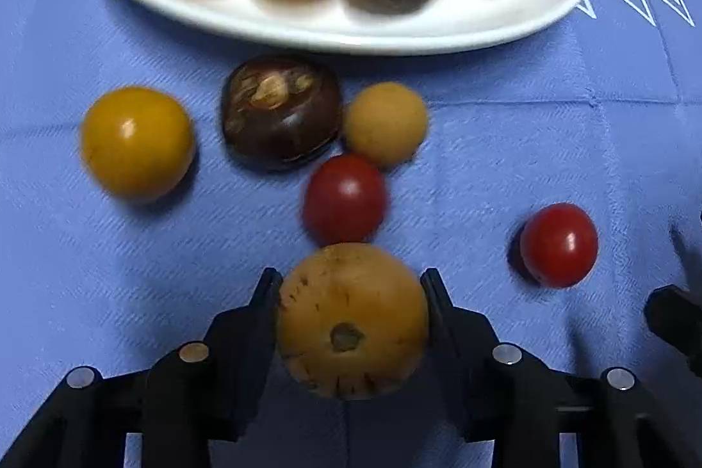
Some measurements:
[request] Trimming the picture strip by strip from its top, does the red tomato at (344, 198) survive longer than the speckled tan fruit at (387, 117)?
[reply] yes
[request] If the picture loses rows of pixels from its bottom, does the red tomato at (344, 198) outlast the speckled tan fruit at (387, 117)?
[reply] no
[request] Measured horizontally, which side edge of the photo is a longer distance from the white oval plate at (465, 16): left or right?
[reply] left
